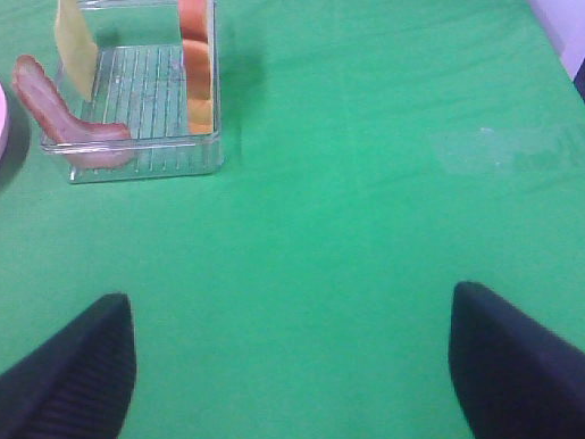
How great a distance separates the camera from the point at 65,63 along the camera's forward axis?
464 mm

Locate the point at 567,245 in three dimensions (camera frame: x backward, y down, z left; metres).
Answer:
(-0.426, 0.018, -0.202)

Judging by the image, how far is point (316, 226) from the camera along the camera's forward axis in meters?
0.432

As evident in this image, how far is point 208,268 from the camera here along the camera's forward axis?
0.409 meters

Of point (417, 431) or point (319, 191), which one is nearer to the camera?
point (417, 431)

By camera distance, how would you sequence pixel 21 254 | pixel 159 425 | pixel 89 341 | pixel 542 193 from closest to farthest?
pixel 89 341
pixel 159 425
pixel 21 254
pixel 542 193

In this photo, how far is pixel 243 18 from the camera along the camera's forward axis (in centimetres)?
58.5

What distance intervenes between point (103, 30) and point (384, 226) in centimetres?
35.6

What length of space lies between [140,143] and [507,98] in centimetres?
32.9

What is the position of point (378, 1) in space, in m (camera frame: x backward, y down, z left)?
(-0.607, -0.237, -0.094)

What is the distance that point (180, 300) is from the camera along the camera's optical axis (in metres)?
0.394

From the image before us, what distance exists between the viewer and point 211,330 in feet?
1.255

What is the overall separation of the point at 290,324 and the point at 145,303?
0.327 ft

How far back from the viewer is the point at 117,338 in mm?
108

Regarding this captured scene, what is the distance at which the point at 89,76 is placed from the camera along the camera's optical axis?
0.515m

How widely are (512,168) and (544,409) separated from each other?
16.32 inches

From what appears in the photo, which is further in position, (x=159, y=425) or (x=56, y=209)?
(x=56, y=209)

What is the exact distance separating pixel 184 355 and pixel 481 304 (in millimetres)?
293

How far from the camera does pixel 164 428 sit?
0.347 meters

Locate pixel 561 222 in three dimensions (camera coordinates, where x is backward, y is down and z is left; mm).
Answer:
(-438, 2, -204)

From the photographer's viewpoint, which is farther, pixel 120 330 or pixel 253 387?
pixel 253 387

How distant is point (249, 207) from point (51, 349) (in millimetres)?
350

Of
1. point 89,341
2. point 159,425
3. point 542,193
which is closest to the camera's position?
point 89,341
